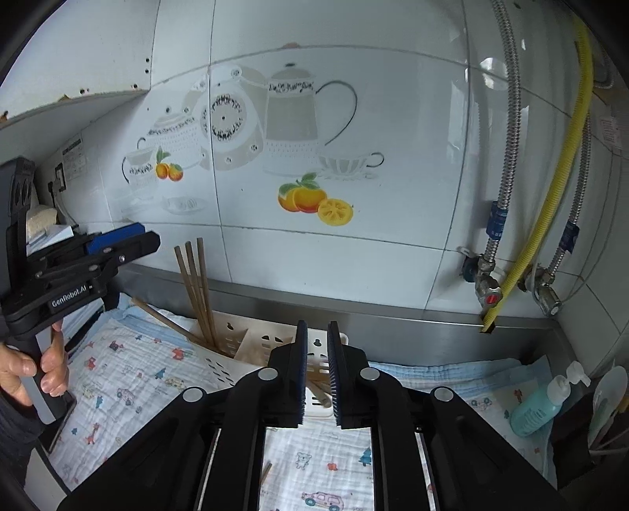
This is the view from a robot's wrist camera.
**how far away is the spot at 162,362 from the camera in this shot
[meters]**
approximately 0.375 m

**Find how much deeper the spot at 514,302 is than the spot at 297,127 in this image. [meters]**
approximately 0.049 m

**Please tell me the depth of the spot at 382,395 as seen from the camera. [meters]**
approximately 0.063 m

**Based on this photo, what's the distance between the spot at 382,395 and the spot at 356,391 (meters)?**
approximately 0.010 m

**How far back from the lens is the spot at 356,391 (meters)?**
approximately 0.070 m

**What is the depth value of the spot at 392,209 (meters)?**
approximately 0.288 m

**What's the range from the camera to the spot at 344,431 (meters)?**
approximately 0.295 m

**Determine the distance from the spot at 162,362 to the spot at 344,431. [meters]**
approximately 0.353 m

